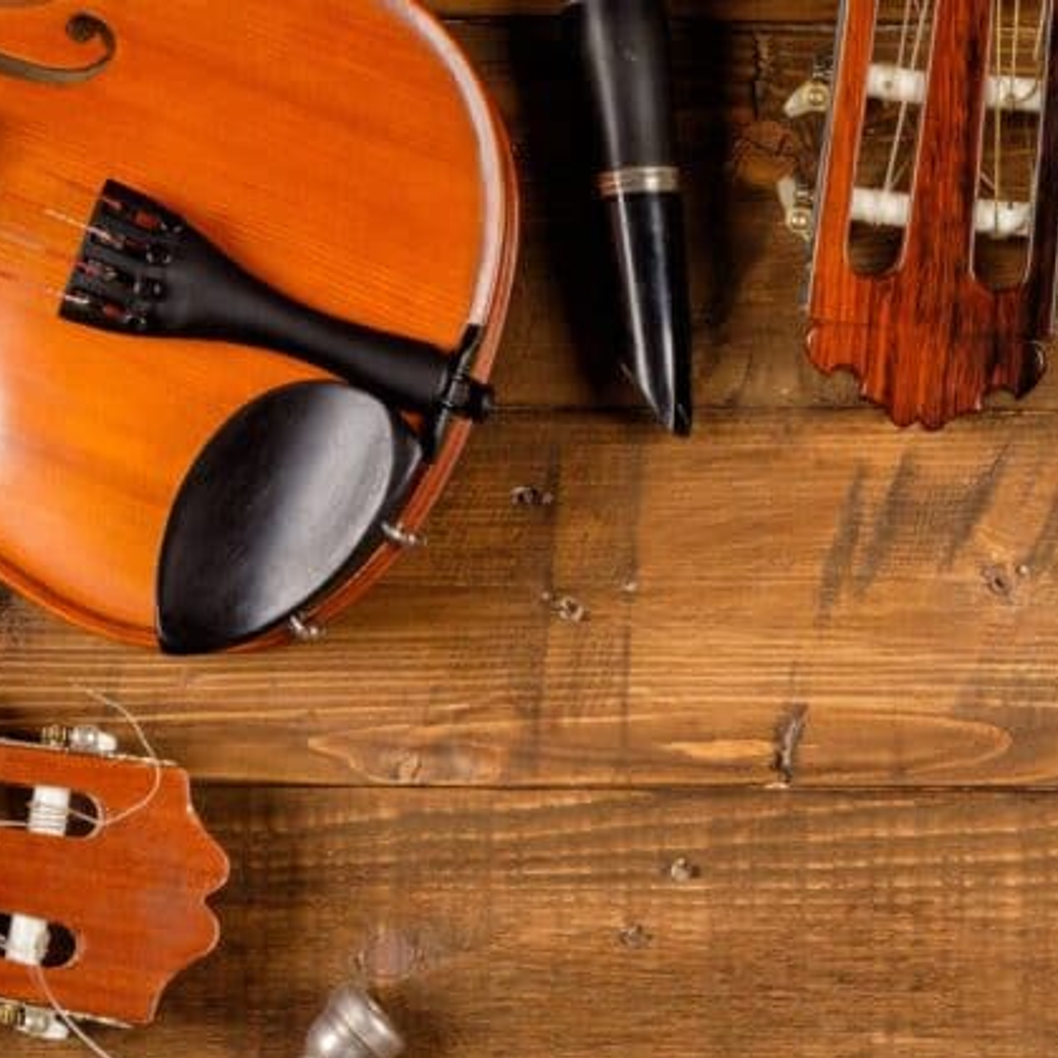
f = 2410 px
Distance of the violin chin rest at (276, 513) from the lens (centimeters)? It's about 63.9 cm away.
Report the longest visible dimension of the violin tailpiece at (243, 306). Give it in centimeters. Around 11.3 cm long.
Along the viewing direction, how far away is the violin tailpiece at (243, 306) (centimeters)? That's 63.6 cm.
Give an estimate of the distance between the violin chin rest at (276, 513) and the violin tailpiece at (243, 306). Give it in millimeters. About 55 mm apart.
